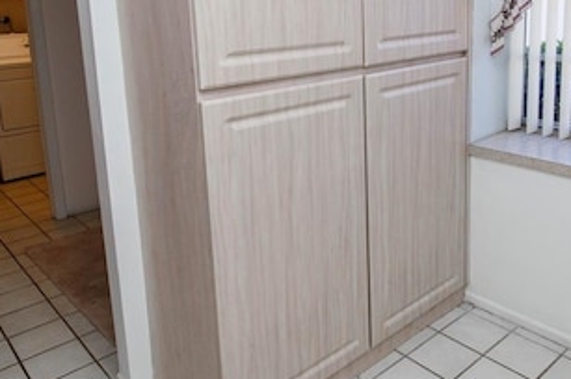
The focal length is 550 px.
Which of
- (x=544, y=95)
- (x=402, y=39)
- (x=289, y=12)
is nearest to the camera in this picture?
(x=289, y=12)

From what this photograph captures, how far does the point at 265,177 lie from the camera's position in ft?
5.25

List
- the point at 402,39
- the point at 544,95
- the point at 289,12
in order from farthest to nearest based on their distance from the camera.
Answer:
the point at 544,95, the point at 402,39, the point at 289,12

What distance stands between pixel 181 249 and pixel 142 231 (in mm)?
271

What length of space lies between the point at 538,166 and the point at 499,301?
0.67m

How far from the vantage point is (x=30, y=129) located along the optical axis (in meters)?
4.61

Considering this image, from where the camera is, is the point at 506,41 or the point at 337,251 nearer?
the point at 337,251

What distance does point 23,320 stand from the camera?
2699 mm

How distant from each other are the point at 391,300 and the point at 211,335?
74 cm

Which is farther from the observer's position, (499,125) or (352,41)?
(499,125)

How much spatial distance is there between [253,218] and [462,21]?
1.16m

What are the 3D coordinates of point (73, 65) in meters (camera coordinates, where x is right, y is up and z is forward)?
(-1.35, 0.82, 3.68)

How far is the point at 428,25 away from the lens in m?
1.91

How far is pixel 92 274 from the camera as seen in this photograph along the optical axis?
3039mm

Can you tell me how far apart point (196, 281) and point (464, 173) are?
47.1 inches

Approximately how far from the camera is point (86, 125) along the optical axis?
3.82 metres

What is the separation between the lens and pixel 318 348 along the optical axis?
1.91 meters

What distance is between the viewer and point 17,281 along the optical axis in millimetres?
3058

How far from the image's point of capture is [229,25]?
4.64 ft

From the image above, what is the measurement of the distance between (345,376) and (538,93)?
1.39 m

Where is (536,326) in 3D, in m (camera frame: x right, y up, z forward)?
(1.03, -0.55, 2.23)

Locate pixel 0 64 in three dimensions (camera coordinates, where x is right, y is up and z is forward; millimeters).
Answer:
(-2115, 973, 4368)

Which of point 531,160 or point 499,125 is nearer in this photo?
point 531,160
